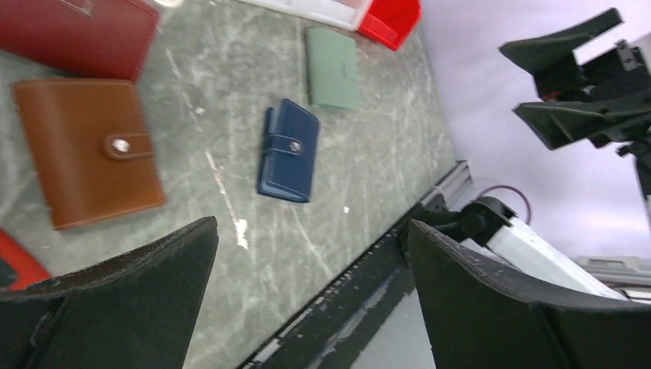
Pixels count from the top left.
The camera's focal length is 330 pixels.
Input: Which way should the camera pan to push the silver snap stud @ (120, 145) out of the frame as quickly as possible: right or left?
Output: right
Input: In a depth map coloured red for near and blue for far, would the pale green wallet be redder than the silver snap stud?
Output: no
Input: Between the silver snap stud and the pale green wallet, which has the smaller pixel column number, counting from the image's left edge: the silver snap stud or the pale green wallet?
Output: the silver snap stud
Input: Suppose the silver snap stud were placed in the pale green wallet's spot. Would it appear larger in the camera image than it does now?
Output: no
